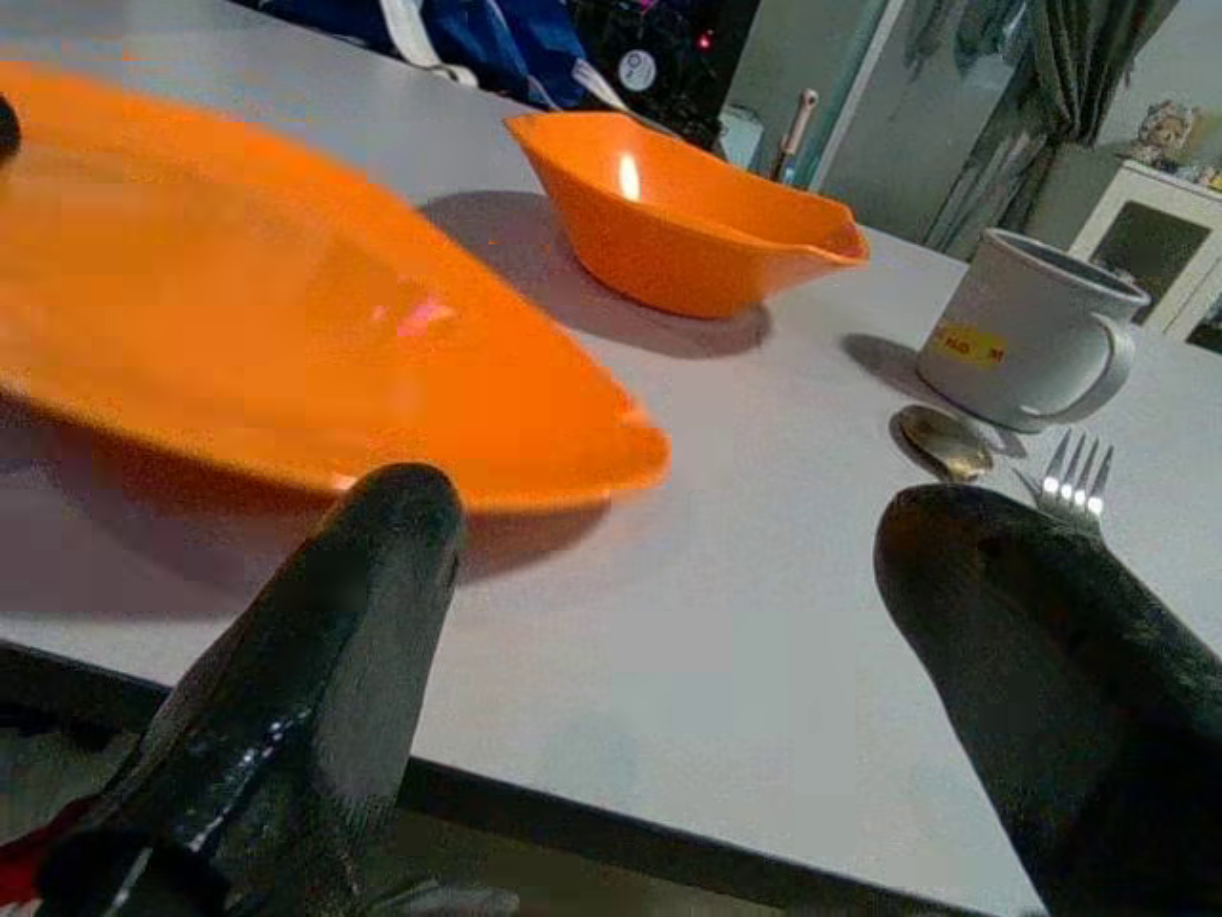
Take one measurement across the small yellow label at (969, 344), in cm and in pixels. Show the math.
Physical size ~ 3.8 cm
Edge pixels: (934, 331), (1004, 357)
Apparent size = sqrt((1004 - 934)**2 + (357 - 331)**2) = 75 px
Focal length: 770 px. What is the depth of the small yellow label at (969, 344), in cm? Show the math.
Depth = focal length * physical size / apparent size = 770 * 3.8 / 75 = 39.0 cm
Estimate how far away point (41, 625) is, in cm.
13.3
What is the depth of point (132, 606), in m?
0.142
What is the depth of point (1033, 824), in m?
0.075
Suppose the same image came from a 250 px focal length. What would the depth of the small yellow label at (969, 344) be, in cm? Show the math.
Depth = focal length * physical size / apparent size = 250 * 3.8 / 75 = 12.7 cm
